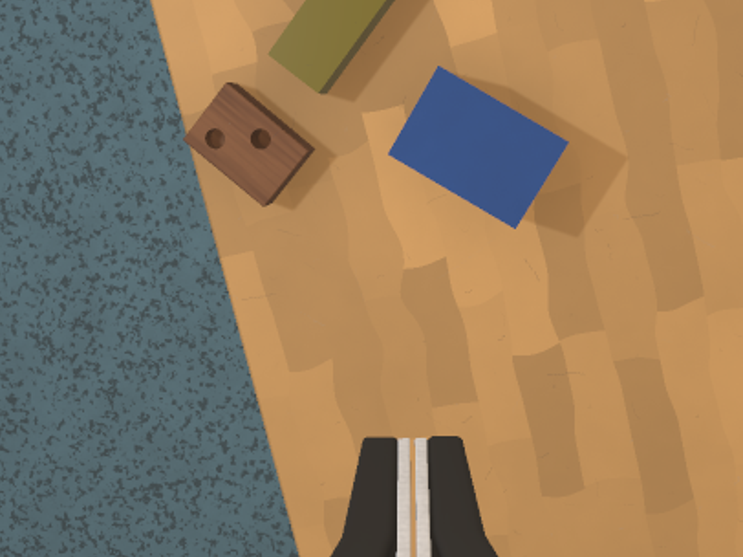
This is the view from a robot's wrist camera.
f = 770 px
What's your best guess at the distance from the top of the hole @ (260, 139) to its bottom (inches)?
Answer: 0.7
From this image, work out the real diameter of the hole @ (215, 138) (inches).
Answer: 0.5
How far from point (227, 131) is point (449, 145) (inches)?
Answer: 5.2
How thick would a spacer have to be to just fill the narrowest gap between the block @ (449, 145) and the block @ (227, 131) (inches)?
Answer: 1.9
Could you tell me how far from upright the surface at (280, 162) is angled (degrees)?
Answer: 89
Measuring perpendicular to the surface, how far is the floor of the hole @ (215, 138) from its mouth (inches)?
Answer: 0.4
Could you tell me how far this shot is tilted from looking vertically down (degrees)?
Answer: 15
